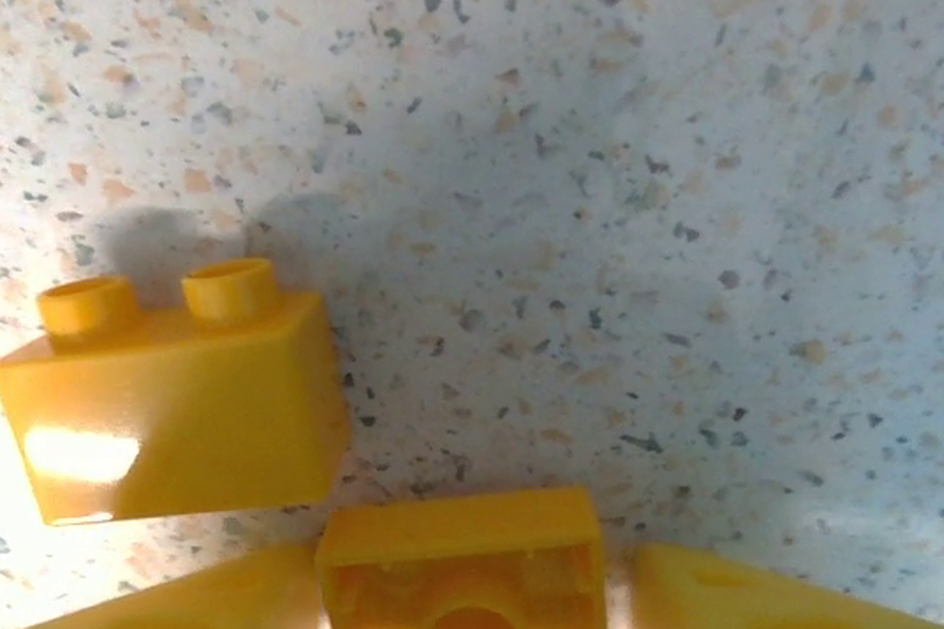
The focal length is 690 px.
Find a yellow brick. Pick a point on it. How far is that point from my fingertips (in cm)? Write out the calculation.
Where the fingertips would meet: pixel (474, 576), depth ≈ 9.3 cm
Yellow brick: pixel (465, 529), depth ≈ 7.9 cm
Forward = object depth − fingertip depth = 7.9 − 9.3 = -1.4 cm
Right of the fingertips ≈ -0.1 cm
Down from the fingertips ≈ -1.1 cm
Total distance = √(forward² + right² + down²) = √((-1.4)² + (-0.1)² + (-1.1)²) = 1.8 cm
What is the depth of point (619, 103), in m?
0.073
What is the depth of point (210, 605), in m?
0.072
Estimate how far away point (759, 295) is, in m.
0.080
